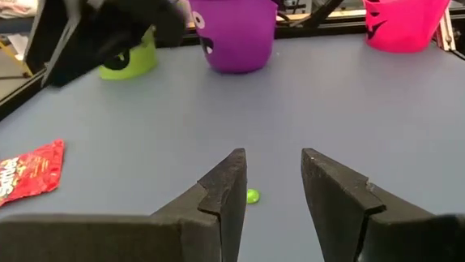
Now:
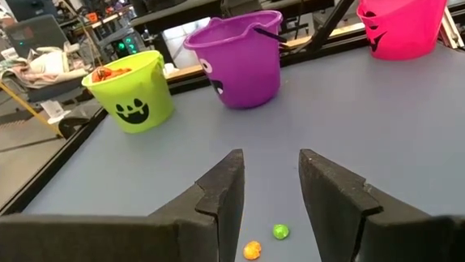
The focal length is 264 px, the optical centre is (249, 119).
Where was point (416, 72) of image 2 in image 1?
[406, 67]
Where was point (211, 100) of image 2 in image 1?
[197, 59]
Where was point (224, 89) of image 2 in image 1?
[214, 49]
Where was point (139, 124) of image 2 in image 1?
[117, 71]
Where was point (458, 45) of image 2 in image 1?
[449, 48]
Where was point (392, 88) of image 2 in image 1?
[381, 77]
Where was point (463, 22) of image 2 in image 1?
[458, 27]
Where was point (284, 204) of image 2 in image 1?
[258, 172]
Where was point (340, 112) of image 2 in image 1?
[327, 92]
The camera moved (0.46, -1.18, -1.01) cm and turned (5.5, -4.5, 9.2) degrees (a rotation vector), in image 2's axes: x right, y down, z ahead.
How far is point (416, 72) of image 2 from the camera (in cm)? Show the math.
In image 1: (406, 67)
Lens distortion: small
Without the rotation = (406, 67) rotated by (-5.5, 4.5, -9.2) degrees = (423, 64)
Disparity in y = 64 - 72 = -8 px, too small to triangulate
Depth by eye ≈ 41.8 cm
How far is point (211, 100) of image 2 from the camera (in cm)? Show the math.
In image 1: (197, 59)
Lens distortion: small
Without the rotation = (197, 59) rotated by (-5.5, 4.5, -9.2) degrees = (212, 93)
Disparity in y = 93 - 100 = -7 px, too small to triangulate
Depth by eye ≈ 53.7 cm
